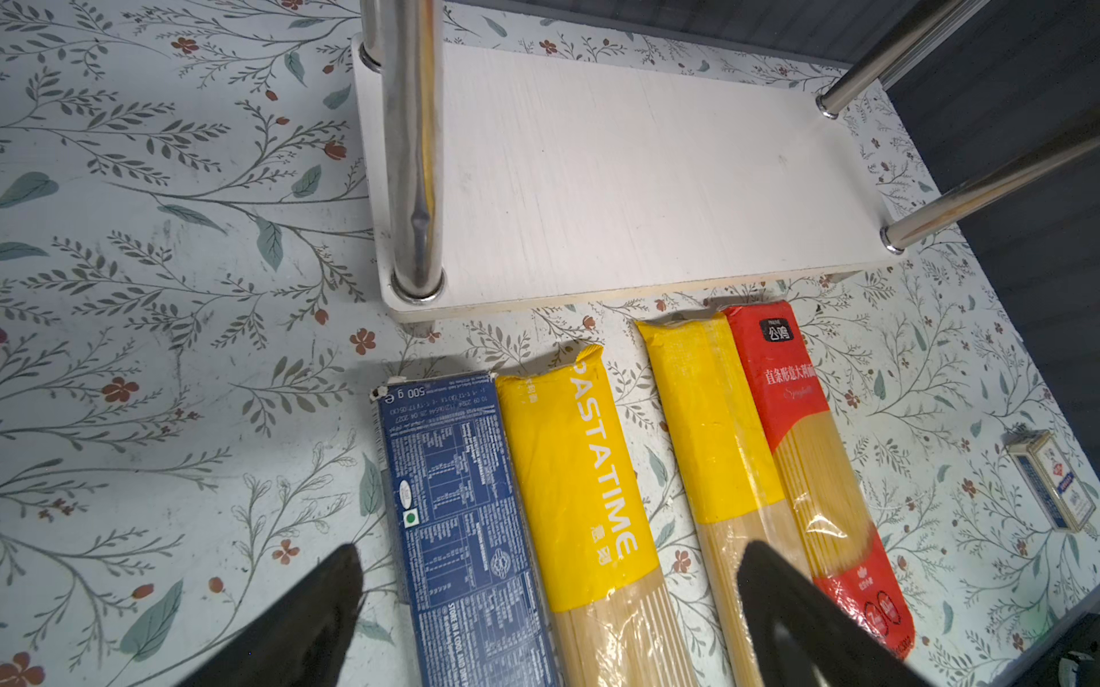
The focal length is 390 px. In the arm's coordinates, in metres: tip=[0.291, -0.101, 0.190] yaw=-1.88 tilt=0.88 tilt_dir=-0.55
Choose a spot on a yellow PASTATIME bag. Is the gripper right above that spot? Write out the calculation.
Yellow PASTATIME bag: at (574, 470)
Where the gripper would land: (476, 534)
Offset right in the picture ≈ 0.063 m
Offset up in the picture ≈ 0.035 m
Picture right, in the arm's axes = (cos(yaw), sin(yaw)) = (cos(-1.88), sin(-1.88)) = (-0.304, -0.953)
Picture up, in the arm's axes = (-sin(yaw), cos(yaw)) = (0.953, -0.304)
Move = offset right × picture right + offset up × picture up = 0.063 × (-0.304, -0.953) + 0.035 × (0.953, -0.304) = (0.014, -0.071) m
New position = tip + move = (0.291, -0.101) + (0.014, -0.071) = (0.305, -0.172) m
Distance to move = √(0.014² + (-0.071)²) = 0.072 m
Lined up (within 0.02 m)? 0.072 ≥ 0.02, so no
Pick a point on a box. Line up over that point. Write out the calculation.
Box: at (471, 590)
Where the gripper would land: (476, 534)
Offset right in the picture ≈ -0.001 m
Offset up in the picture ≈ -0.027 m
Picture right, in the arm's axes = (cos(yaw), sin(yaw)) = (cos(-1.88), sin(-1.88)) = (-0.304, -0.953)
Picture up, in the arm's axes = (-sin(yaw), cos(yaw)) = (0.953, -0.304)
Move = offset right × picture right + offset up × picture up = -0.001 × (-0.304, -0.953) + (-0.027) × (0.953, -0.304) = (-0.025, 0.009) m
New position = tip + move = (0.291, -0.101) + (-0.025, 0.009) = (0.266, -0.092) m
Distance to move = √((-0.025)² + 0.009²) = 0.027 m
Lined up before the move (within 0.02 m)? 0.027 ≥ 0.02, so no
